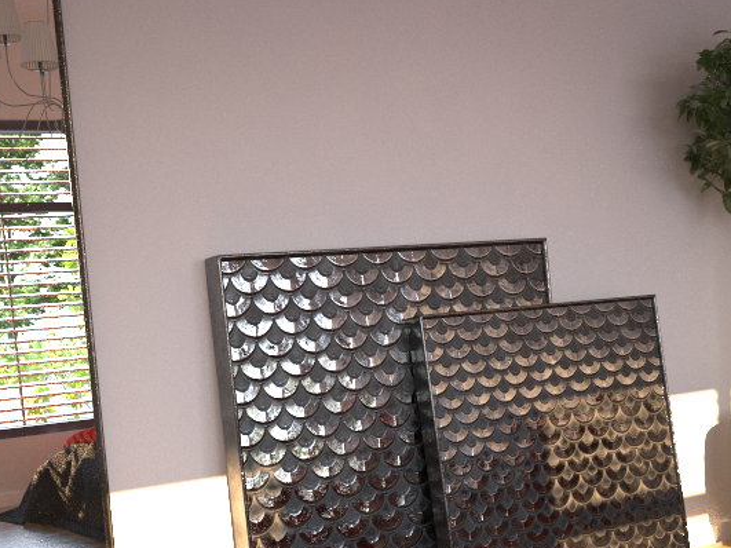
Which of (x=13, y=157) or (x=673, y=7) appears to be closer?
(x=13, y=157)

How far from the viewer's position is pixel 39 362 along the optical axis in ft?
11.3

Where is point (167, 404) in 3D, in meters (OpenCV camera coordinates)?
(-0.60, 0.39, 3.65)

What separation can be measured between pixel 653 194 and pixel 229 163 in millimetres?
1745

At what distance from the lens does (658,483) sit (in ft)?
14.2

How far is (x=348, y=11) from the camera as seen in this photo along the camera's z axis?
4.04 meters

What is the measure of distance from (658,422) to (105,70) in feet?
7.38

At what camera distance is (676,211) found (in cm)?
474

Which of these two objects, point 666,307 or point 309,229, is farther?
point 666,307

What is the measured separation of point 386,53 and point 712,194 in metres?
1.54

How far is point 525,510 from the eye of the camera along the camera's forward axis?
4006mm

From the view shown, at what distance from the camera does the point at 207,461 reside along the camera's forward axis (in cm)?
371

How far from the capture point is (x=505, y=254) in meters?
4.21

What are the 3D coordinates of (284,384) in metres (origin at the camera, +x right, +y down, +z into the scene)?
(-0.25, 0.34, 3.74)

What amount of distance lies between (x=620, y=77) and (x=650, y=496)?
1545 millimetres

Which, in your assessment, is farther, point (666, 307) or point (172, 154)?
point (666, 307)

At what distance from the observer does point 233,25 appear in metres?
3.83

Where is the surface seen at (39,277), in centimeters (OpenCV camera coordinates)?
(-92, 1, 347)

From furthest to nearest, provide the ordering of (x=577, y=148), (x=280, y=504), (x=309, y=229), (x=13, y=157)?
1. (x=577, y=148)
2. (x=309, y=229)
3. (x=280, y=504)
4. (x=13, y=157)

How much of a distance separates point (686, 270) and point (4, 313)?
8.59ft

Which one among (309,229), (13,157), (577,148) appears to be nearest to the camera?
(13,157)

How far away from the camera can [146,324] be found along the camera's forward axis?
3632 mm

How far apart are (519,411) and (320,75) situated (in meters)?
1.27
